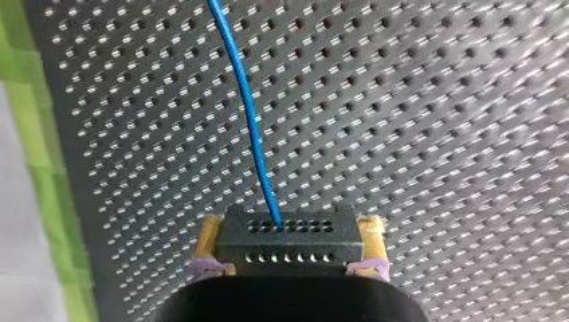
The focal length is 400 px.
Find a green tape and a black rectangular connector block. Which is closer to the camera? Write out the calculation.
Green tape: pixel (34, 134), depth ≈ 36.4 cm
Black rectangular connector block: pixel (289, 232), depth ≈ 10.7 cm
Compare the depths: 10.7 < 36.4
Closer to the camera: black rectangular connector block
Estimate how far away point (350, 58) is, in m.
0.290
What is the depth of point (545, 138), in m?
0.297
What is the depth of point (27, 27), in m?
0.315
